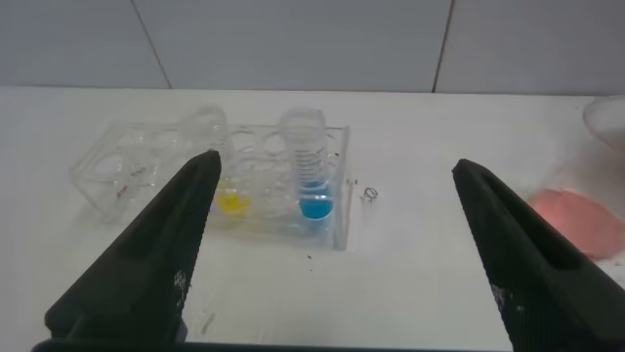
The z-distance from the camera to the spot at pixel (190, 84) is 18.9 in.
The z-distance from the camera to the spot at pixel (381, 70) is 16.9 in.
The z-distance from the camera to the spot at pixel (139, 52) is 17.9 in.
